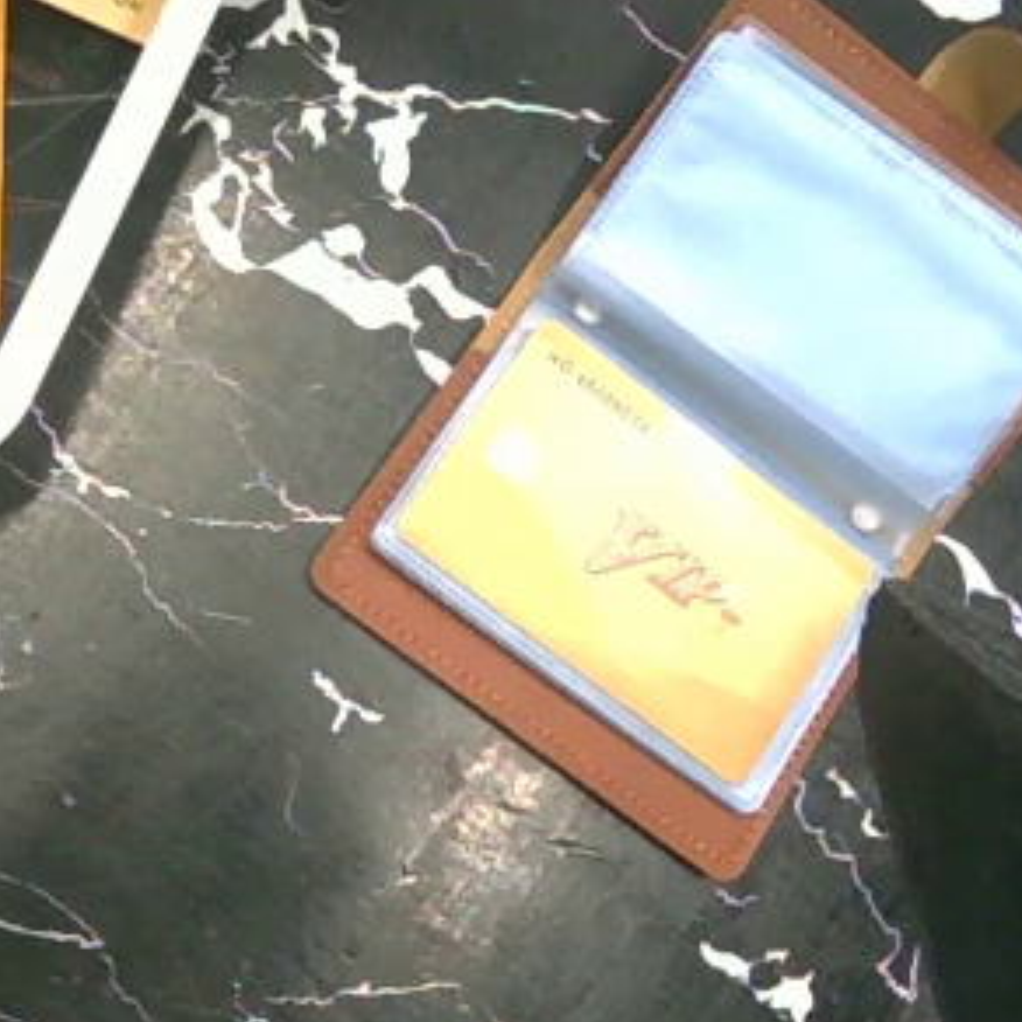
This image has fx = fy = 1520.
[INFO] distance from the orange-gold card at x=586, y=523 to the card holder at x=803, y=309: 6 centimetres
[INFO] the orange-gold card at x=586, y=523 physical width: 6 centimetres
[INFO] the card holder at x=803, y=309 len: 15 centimetres
